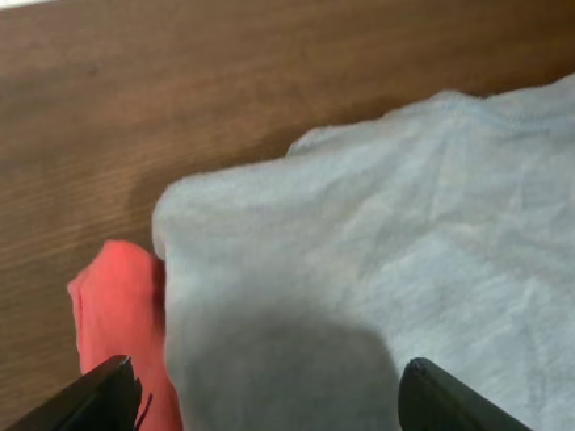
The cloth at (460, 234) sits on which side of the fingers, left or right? Right.
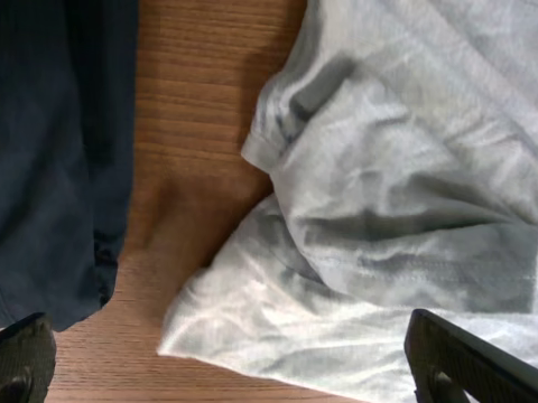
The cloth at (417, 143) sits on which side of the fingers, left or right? Right.
